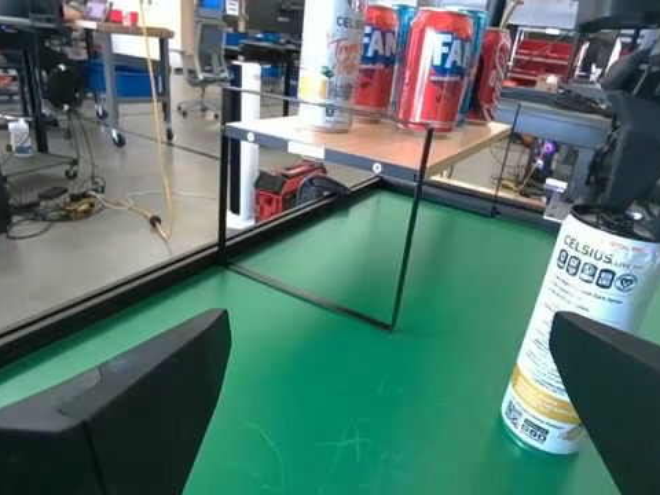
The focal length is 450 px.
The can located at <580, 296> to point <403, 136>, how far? Just about 0.26 m.
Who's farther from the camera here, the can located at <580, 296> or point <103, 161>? Point <103, 161>.
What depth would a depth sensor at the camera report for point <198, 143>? Roughly 4.26 m from the viewpoint.
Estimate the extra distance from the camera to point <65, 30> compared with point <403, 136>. It's 2.77 m deeper.
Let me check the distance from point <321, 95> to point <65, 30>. 3.64 m or so.
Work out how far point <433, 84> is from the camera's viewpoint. Roughly 0.45 m from the viewpoint.
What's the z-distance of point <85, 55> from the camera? Around 3.76 m.
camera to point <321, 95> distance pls It's about 0.41 m away.
